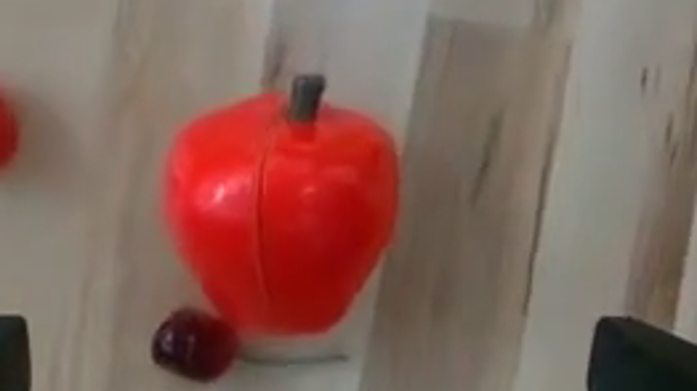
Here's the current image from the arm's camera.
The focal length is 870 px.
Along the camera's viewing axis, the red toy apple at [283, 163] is 19.7 centimetres out.
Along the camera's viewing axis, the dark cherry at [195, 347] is 23.0 centimetres out.
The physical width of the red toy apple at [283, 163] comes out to 5.6 centimetres.
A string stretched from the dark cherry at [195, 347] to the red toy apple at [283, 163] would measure 6.2 centimetres.
